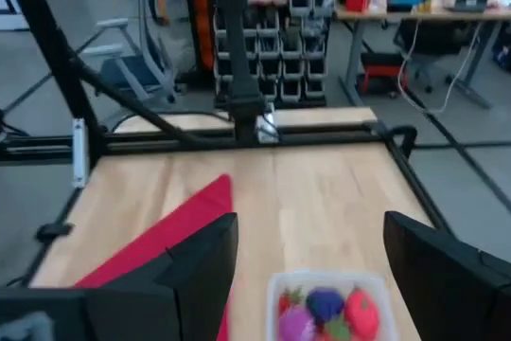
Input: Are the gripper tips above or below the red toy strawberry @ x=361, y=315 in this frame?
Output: above
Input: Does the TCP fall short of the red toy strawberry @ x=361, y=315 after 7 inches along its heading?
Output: yes
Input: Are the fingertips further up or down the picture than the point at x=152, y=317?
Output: up
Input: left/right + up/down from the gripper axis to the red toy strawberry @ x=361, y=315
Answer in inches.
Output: 4.0 to the right / 10.9 down
